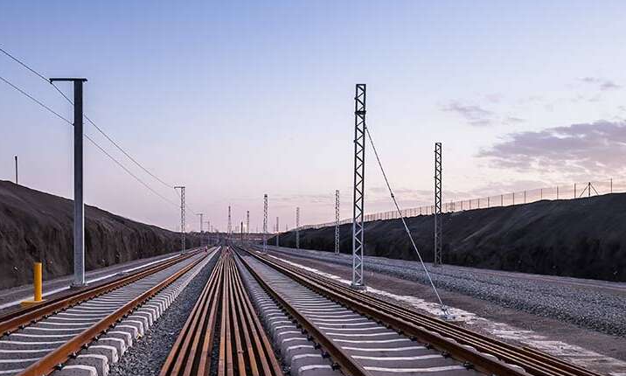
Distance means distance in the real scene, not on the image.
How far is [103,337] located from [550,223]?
2179 inches

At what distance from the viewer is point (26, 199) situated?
1673 inches

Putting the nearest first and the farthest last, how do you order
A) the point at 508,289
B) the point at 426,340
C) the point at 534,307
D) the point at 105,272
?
the point at 426,340 → the point at 534,307 → the point at 508,289 → the point at 105,272

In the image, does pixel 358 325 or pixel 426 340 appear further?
pixel 358 325

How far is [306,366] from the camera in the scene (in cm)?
741

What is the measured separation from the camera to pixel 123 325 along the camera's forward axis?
10908mm

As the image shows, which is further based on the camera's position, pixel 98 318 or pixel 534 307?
pixel 534 307

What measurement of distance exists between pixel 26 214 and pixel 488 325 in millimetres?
29045

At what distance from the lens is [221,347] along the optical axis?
9232 millimetres

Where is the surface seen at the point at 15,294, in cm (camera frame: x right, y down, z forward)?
(-1212, 432, 2242)

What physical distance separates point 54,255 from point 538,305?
96.4 feet

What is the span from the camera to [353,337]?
412 inches

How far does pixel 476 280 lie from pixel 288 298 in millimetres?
16663

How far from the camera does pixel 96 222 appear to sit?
48.4 meters

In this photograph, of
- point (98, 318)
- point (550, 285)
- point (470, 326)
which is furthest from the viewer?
point (550, 285)

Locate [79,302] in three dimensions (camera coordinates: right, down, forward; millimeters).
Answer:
(-6273, 3071, 14958)

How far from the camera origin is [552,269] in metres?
50.7

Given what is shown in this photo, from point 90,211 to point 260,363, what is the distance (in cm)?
5671

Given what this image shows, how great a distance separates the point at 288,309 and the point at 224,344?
13.3 ft

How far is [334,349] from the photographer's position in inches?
310

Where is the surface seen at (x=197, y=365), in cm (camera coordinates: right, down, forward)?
(-168, 257, 814)

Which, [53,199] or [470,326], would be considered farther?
[53,199]

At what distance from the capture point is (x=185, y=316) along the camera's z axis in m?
14.5
